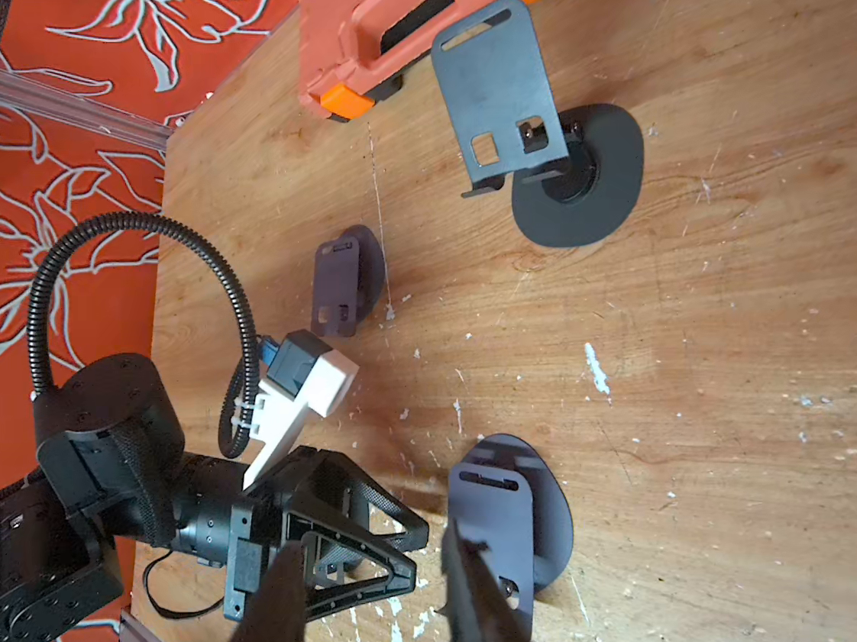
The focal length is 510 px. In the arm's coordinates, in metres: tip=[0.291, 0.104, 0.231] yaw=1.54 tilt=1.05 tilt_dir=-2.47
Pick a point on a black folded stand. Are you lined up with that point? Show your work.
Black folded stand: pixel (342, 280)
Going straight down, the gripper lands at: (733, 486)
Error right in the image ≈ -0.262 m
Error up in the image ≈ 0.136 m
Image right, in the arm's axes = (cos(yaw), sin(yaw)) = (cos(1.54), sin(1.54)) = (0.031, 1.000)
Image up, in the arm's axes = (-sin(yaw), cos(yaw)) = (-1.000, 0.031)
Move = error right * image right + error up * image up = -0.262 * (0.031, 1.000) + 0.136 * (-1.000, 0.031) = (-0.144, -0.258) m
New position = tip + move = (0.291, 0.104) + (-0.144, -0.258) = (0.147, -0.154) m
Length of the move = sqrt((-0.144)^2 + (-0.258)^2) = 0.295 m
Lined up (within 0.02 m)? 0.295 >= 0.02, so no
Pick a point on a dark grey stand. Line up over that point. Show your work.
Dark grey stand: pixel (497, 86)
Going straight down, the gripper lands at: (733, 486)
Error right in the image ≈ -0.052 m
Error up in the image ≈ 0.178 m
Image right, in the arm's axes = (cos(yaw), sin(yaw)) = (cos(1.54), sin(1.54)) = (0.031, 1.000)
Image up, in the arm's axes = (-sin(yaw), cos(yaw)) = (-1.000, 0.031)
Move = error right * image right + error up * image up = -0.052 * (0.031, 1.000) + 0.178 * (-1.000, 0.031) = (-0.180, -0.046) m
New position = tip + move = (0.291, 0.104) + (-0.180, -0.046) = (0.111, 0.058) m
Length of the move = sqrt((-0.180)^2 + (-0.046)^2) = 0.186 m
Lined up before moving (within 0.02 m)? 0.186 >= 0.02, so no
